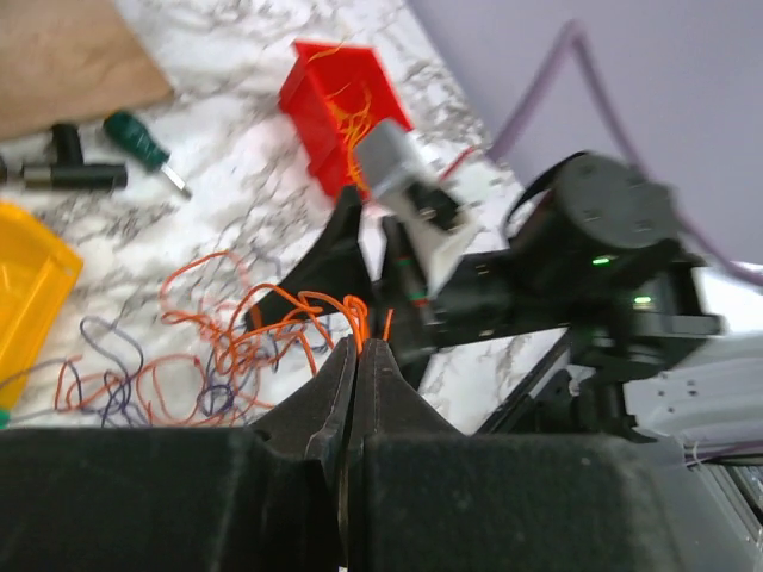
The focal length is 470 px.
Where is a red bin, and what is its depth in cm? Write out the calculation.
Location: (346, 76)
Edge pixels: (297, 128), (390, 82)
Apparent size = sqrt((390 - 297)^2 + (128 - 82)^2) = 104 px
True size: about 13.0 cm
Depth = focal length * true size / apparent size = 470 * 13.0 / 104 = 58.8 cm
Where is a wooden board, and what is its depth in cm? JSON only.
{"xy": [73, 62], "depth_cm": 43.3}
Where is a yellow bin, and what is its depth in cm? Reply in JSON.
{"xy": [41, 268], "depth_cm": 36.0}
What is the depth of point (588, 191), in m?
0.224
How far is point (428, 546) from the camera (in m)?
0.028
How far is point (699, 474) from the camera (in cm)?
78.9
